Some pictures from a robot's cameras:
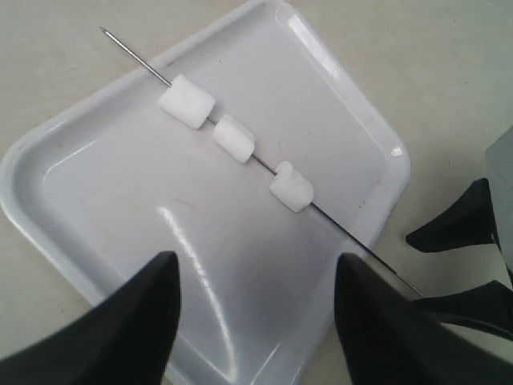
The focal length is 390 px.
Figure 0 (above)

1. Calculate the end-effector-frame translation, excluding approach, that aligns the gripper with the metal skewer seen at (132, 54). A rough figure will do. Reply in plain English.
To face the metal skewer seen at (132, 54) head-on, the hand should translate 8 centimetres to the left and 5 centimetres up.
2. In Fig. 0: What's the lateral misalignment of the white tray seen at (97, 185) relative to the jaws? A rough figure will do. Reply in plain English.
To line the gripper up with the white tray seen at (97, 185), it needs to move 9 centimetres to the left.
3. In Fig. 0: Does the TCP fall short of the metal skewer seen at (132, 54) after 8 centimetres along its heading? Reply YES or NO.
YES.
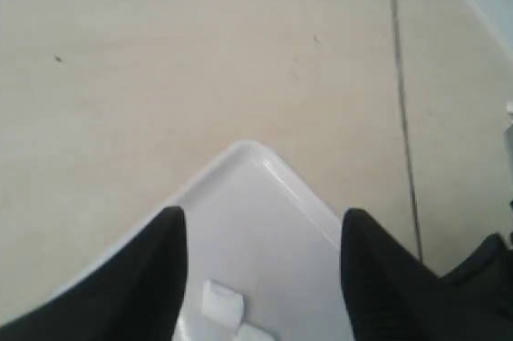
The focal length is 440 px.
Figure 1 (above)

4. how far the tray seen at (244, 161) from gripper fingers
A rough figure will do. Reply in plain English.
Distance from the claw tips to the tray seen at (244, 161) is estimated at 30 centimetres.
